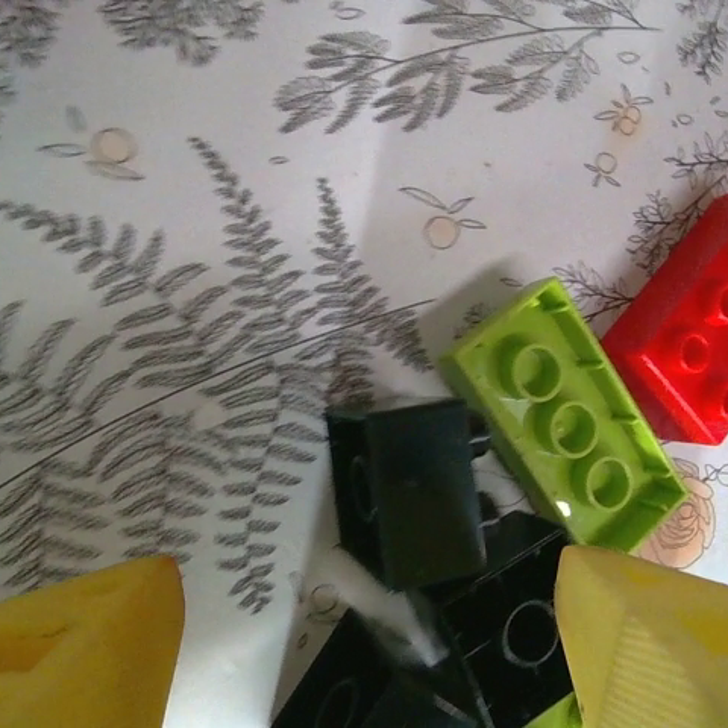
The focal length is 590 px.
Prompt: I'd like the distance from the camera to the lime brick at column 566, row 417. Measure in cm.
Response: 13.8 centimetres.

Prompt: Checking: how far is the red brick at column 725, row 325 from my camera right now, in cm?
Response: 13.9 centimetres.

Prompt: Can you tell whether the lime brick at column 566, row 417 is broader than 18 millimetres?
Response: Yes.

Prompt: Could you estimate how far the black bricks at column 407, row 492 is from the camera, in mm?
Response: 102 millimetres.

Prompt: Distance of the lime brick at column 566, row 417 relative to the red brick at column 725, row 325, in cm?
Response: 4.4 centimetres.

